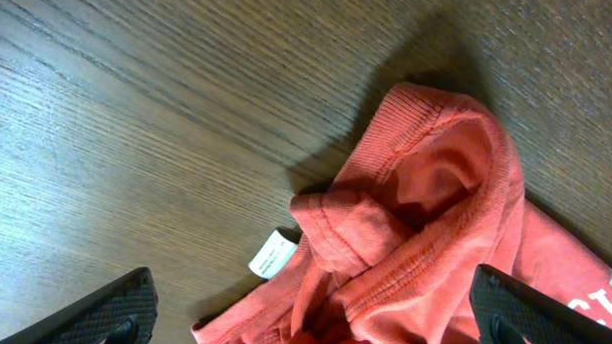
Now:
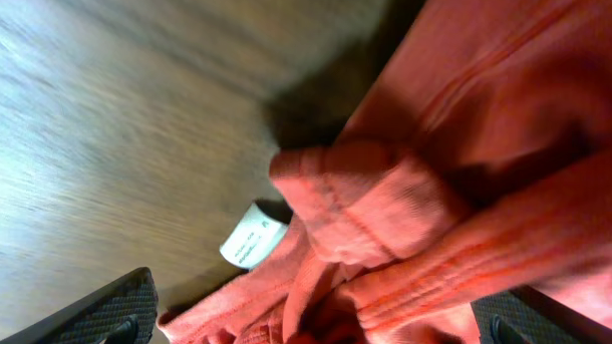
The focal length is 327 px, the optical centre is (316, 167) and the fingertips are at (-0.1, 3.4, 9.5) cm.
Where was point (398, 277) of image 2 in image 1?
[370, 278]
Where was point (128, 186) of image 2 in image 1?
[197, 217]
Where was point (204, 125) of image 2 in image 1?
[251, 180]
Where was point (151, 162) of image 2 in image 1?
[216, 202]
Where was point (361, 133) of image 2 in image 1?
[342, 185]
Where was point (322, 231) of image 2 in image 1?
[320, 245]
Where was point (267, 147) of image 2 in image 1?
[287, 194]
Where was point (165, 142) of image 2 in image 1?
[226, 190]
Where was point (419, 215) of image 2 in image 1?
[377, 232]
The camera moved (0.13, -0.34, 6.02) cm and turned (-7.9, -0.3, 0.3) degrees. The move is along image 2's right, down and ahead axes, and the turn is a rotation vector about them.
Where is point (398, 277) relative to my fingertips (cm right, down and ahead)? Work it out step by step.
In image 1: (370, 278)
Lens distortion: small
With the camera's turn undone = (370, 278) rotated by (7.9, 0.3, -0.3) degrees = (370, 229)
Disparity in y = 229 − 277 = -48 px
Pixels from centre = 229 − 167 = 62 px
Depth = (focal length × move down − pixels from centre × move ahead) ÷ disparity = (327 × (-0.34) − 62 × 6.02) ÷ (-48) = (-111.18 − 373.24) ÷ (-48) = -484.42 ÷ (-48) = 10.1 cm
Right of the camera = (x − centre x) × depth ÷ focal length = (398 − 316) × 10.1 ÷ 327 = 2.5 cm
Down from the camera = (y − centre y) × depth ÷ focal length = (277 − 167) × 10.1 ÷ 327 = 3.4 cm
Offset = (right, down, depth) − fingertips = (2.5, 3.4, 10.1) − (-0.1, 3.4, 9.5) = (2.6, 0.0, 0.6) cm
Between the fingers? maybe
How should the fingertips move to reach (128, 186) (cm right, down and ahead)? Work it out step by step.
In image 1: (197, 217)
Lens distortion: small
With the camera's turn undone = (197, 217) rotated by (7.9, 0.3, -0.3) degrees = (200, 172)
Disparity in x = 200 − 128 = 72 px
Pixels from centre = 200 − 316 = -116 px
Depth = (focal length × move right − pixels from centre × move ahead) ÷ disparity = (327 × 0.13 − (-116) × 6.02) ÷ 72 = (42.51 − (-698.32)) ÷ 72 = 740.83 ÷ 72 = 10.3 cm
Right of the camera = (x − centre x) × depth ÷ focal length = (128 − 316) × 10.3 ÷ 327 = -5.9 cm
Down from the camera = (y − centre y) × depth ÷ focal length = (186 − 167) × 10.3 ÷ 327 = 0.6 cm
Offset = (right, down, depth) − fingertips = (-5.9, 0.6, 10.3) − (-0.1, 3.4, 9.5) = (-5.8, -2.8, 0.8) cm
Between the fingers? no
